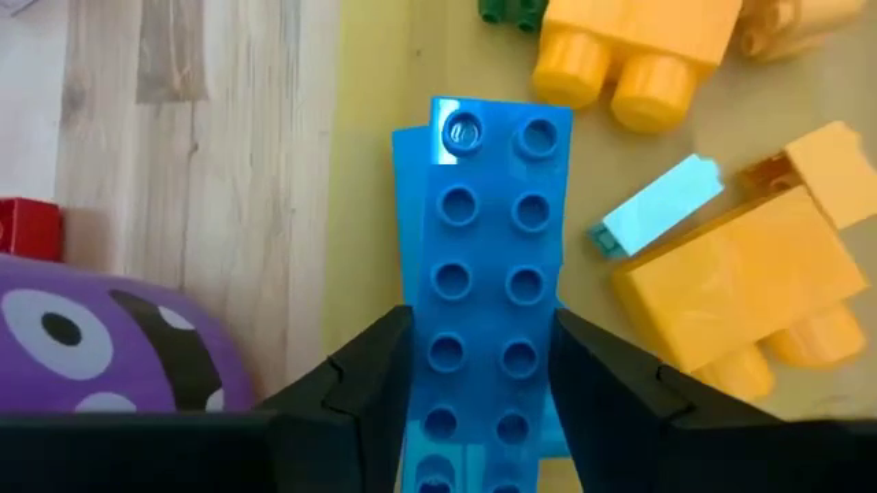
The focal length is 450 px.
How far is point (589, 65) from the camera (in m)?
0.162
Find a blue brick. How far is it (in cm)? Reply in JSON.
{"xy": [677, 193], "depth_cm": 14.7}
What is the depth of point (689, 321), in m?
0.143
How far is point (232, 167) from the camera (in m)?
0.215
